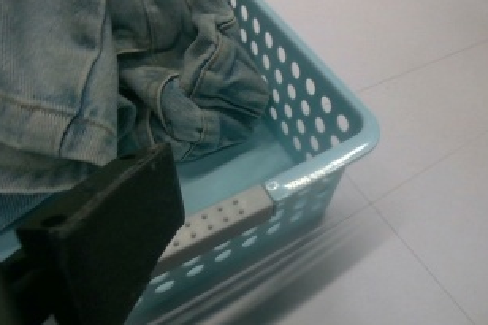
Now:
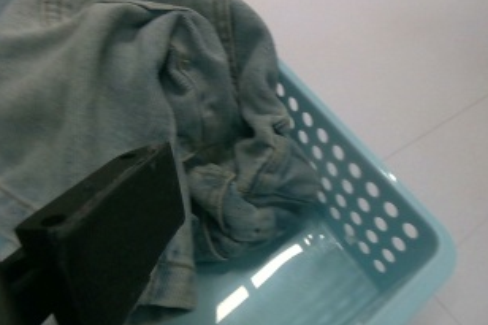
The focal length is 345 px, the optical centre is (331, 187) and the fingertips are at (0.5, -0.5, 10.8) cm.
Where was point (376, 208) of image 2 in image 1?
[315, 107]
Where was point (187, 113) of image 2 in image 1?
[127, 1]
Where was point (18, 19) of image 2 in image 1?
out of view
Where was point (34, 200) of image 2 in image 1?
out of view
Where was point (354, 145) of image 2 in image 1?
[293, 41]
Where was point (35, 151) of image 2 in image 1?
out of view
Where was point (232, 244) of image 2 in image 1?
[173, 144]
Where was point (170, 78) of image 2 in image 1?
out of view
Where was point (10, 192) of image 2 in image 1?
out of view
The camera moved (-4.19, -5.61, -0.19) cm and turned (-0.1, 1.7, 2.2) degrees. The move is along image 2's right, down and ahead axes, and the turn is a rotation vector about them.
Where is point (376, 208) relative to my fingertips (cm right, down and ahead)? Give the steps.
Match in image 1: (315, 107)
Lens distortion: small
Without the rotation = (315, 107) rotated by (0.1, -1.7, -2.2) degrees = (302, 107)
Disparity in y = 107 - 208 = -101 px
Pixels from centre = 107 - 187 = -80 px
Depth = (focal length × move down - pixels from centre × move ahead) / disparity = (345 × (-5.61) - (-80) × (-0.19)) / (-101) = (-1935.45 - 15.2) / (-101) = -1950.65 / (-101) = 19.3 cm
Right of the camera = (x - centre x) × depth / focal length = (376 - 331) × 19.3 / 345 = 2.5 cm
Down from the camera = (y - centre y) × depth / focal length = (208 - 187) × 19.3 / 345 = 1.2 cm
From the fingertips = (right, down, depth) - fingertips = (2.5, 1.2, 19.3) - (0.5, -0.5, 10.8) = (2.0, 1.7, 8.5) cm
Between the fingers? no
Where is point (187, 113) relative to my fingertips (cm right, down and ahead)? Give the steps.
Match in image 1: (127, 1)
Lens distortion: small
Without the rotation = (127, 1) rotated by (0.1, -1.7, -2.2) degrees = (106, 5)
Disparity in y = 5 - 113 = -108 px
Pixels from centre = 5 - 187 = -182 px
Depth = (focal length × move down - pixels from centre × move ahead) / disparity = (345 × (-5.61) - (-182) × (-0.19)) / (-108) = (-1935.45 - 34.58) / (-108) = -1970.03 / (-108) = 18.2 cm
Right of the camera = (x - centre x) × depth / focal length = (187 - 331) × 18.2 / 345 = -7.6 cm
Down from the camera = (y - centre y) × depth / focal length = (113 - 187) × 18.2 / 345 = -3.9 cm
From the fingertips = (right, down, depth) - fingertips = (-7.6, -3.9, 18.2) - (0.5, -0.5, 10.8) = (-8.1, -3.4, 7.4) cm
Between the fingers? no
